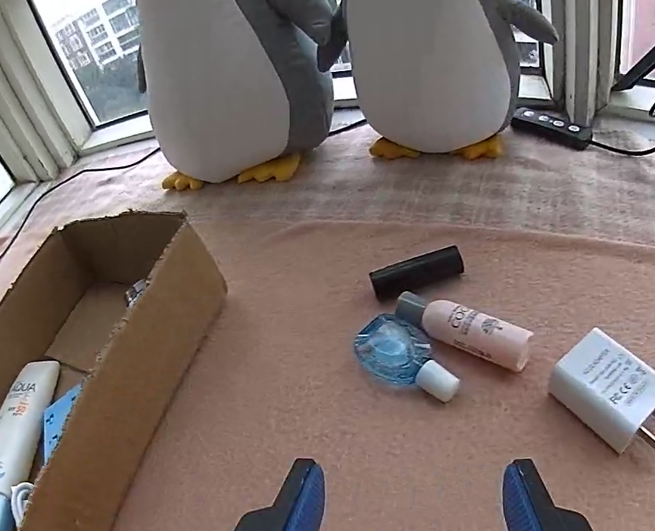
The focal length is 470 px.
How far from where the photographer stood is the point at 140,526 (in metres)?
0.20

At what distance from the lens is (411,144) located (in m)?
0.35

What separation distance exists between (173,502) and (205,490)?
0.02m

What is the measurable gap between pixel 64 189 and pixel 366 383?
573 millimetres

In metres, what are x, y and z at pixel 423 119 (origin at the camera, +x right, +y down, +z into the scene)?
(0.066, -0.108, 0.327)

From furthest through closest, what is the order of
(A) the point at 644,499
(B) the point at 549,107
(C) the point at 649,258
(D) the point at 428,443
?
(B) the point at 549,107 > (C) the point at 649,258 > (D) the point at 428,443 > (A) the point at 644,499

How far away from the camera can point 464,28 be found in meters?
0.27

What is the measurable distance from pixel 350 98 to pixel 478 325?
313 mm

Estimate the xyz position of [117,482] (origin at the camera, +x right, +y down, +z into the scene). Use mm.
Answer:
(-117, 107, 211)

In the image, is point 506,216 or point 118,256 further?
point 118,256

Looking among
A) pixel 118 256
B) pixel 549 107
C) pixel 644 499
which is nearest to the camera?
pixel 644 499

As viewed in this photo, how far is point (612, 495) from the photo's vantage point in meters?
0.15

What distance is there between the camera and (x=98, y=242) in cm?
33.0

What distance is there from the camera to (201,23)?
32.3 centimetres

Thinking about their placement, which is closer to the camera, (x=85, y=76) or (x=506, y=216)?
(x=506, y=216)

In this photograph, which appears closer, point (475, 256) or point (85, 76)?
point (475, 256)

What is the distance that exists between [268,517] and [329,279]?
204 mm

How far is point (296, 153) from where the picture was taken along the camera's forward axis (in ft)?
1.32

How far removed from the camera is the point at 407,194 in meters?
0.33

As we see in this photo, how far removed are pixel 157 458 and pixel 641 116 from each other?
1.452 ft

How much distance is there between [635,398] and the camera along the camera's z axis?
153 mm

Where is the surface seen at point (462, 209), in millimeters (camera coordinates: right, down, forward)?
(88, -39, 301)

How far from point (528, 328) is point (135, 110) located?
2.011 feet
